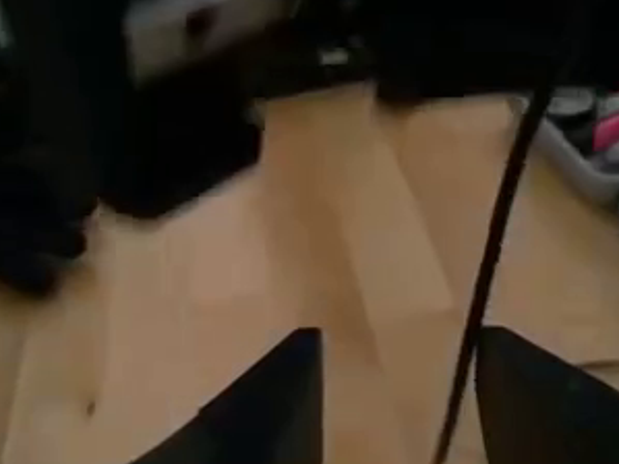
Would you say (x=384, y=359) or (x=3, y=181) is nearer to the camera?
(x=384, y=359)

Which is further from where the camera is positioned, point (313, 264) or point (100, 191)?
point (313, 264)

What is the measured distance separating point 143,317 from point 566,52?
10.83 inches

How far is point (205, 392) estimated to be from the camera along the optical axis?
308 mm

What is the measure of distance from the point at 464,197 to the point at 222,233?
5.52 inches

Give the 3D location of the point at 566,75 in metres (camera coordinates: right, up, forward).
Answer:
(0.048, 0.029, 0.124)

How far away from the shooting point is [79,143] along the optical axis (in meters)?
0.102

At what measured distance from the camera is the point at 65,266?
1.272 ft

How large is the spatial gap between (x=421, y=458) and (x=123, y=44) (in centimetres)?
22.1

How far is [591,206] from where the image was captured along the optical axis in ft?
1.197

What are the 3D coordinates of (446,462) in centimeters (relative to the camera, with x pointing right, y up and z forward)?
(5.5, -9.2, 26.6)

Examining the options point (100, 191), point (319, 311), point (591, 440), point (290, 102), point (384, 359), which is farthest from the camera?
point (290, 102)

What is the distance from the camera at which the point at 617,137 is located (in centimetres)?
37.4

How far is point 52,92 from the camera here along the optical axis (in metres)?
0.099

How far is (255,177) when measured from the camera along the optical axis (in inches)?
16.79

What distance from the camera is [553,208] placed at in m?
0.368

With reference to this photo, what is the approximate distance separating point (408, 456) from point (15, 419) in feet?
0.590
